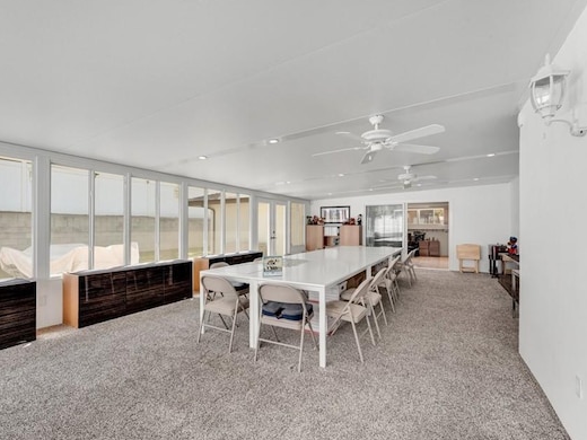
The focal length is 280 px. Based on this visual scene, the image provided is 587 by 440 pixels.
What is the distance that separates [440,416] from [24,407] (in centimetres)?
305

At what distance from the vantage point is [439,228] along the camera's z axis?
12907mm

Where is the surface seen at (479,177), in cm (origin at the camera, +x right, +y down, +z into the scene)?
(431, -99, 709)

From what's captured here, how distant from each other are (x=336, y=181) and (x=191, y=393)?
557 cm

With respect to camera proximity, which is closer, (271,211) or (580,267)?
(580,267)

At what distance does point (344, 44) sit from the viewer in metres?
1.74

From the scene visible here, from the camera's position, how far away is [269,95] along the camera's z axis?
2.37 metres

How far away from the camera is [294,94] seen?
2372mm

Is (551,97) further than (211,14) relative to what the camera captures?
Yes

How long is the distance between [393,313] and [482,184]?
19.0ft

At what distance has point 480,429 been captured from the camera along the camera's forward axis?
1944 mm

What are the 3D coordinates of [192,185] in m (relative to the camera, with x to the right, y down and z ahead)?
(-2.32, -0.78, 6.22)

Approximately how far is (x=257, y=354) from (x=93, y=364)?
1.63 meters

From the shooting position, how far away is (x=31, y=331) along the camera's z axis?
3153mm

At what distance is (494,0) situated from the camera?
1.48 metres

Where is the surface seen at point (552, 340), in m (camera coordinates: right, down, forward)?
(1.81, 0.85, 2.16)

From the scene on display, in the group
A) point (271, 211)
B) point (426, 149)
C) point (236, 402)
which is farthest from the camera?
point (271, 211)

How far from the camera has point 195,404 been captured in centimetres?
205

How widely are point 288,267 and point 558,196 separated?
262cm

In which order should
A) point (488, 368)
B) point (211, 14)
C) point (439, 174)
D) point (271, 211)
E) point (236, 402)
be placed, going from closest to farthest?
point (211, 14) → point (236, 402) → point (488, 368) → point (439, 174) → point (271, 211)

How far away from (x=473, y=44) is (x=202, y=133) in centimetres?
262

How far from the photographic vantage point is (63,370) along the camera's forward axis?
8.12 ft

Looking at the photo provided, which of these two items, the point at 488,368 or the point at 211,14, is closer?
the point at 211,14
